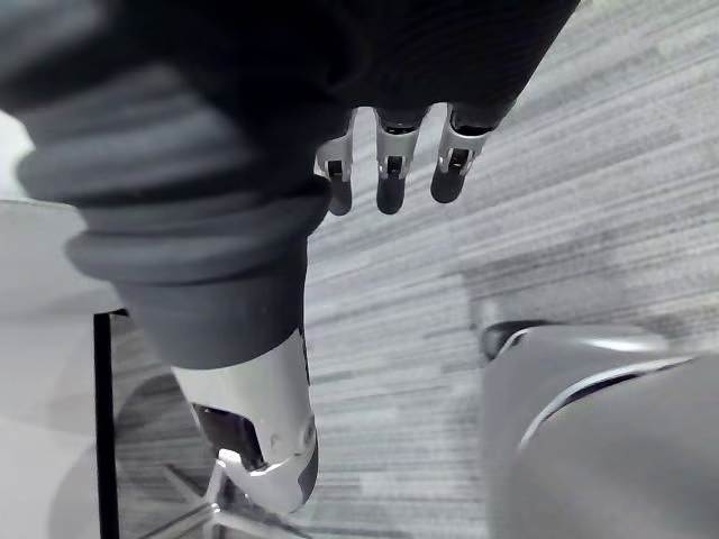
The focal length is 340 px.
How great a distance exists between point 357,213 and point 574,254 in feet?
1.24

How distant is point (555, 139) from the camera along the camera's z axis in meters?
0.52

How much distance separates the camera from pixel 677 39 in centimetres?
45.8

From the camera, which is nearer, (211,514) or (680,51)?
(680,51)

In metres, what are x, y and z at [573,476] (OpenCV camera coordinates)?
(0.108, 0.094, 0.162)

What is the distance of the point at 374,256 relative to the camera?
25.70 inches

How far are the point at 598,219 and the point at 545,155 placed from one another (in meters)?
0.13

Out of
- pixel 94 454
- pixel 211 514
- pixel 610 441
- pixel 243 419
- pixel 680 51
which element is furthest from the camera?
pixel 94 454

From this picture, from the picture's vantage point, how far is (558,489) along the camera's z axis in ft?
0.54

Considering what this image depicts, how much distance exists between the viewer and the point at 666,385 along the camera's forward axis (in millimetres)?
166

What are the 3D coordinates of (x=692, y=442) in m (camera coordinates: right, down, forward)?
(0.136, 0.065, 0.131)

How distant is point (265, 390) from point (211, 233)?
35 millimetres

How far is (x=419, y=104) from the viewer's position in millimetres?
72

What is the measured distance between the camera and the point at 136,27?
0.03m

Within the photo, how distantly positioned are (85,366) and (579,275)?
127.0cm

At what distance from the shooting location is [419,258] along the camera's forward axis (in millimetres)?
607

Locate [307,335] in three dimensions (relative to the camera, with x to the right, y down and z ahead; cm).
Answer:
(-8.9, 11.3, 71.2)

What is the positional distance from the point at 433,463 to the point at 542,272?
1.157 ft

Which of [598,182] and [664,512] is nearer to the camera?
[664,512]

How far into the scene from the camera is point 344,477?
25.04 inches

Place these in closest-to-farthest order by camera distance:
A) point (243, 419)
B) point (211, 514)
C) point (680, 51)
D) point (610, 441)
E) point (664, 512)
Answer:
point (243, 419) → point (664, 512) → point (610, 441) → point (680, 51) → point (211, 514)

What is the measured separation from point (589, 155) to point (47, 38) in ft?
2.04

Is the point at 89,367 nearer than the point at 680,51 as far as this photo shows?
No
